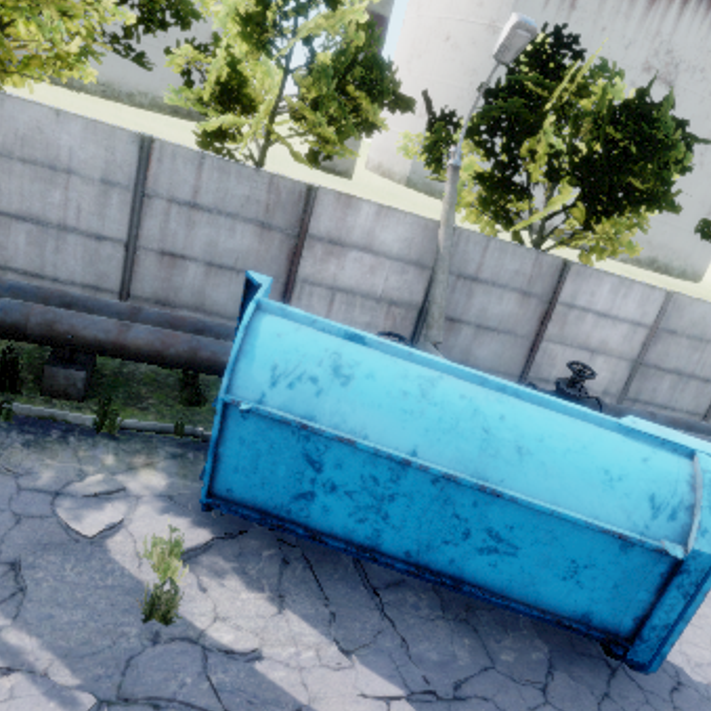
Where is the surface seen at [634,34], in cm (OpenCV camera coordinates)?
(3129, -3514, 7685)

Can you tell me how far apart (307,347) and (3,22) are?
11562 mm

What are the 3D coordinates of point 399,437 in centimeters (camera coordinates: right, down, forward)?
(49, 90, 705)

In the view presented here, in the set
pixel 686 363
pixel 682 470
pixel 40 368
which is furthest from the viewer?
pixel 686 363

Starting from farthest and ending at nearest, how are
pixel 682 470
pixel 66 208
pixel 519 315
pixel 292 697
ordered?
pixel 519 315
pixel 66 208
pixel 682 470
pixel 292 697

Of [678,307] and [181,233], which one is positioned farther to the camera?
[678,307]

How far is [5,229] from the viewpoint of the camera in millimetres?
12345

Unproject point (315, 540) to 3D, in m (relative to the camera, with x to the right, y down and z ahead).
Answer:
(-0.44, 2.13, 7.53)

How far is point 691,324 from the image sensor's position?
1604cm

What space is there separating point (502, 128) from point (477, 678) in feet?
48.2

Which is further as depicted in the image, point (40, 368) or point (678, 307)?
point (678, 307)

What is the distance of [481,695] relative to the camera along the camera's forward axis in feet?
21.8

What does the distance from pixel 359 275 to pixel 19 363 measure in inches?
248

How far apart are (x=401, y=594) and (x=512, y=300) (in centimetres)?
858

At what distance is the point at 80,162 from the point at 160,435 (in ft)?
16.6

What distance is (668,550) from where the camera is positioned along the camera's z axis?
6.48 m

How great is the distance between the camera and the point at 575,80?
18139mm

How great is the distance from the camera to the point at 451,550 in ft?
23.7

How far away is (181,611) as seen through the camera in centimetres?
681

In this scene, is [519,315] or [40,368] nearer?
[40,368]

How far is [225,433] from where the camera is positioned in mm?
7436

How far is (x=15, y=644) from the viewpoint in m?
5.88

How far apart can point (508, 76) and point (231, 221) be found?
9.00 meters
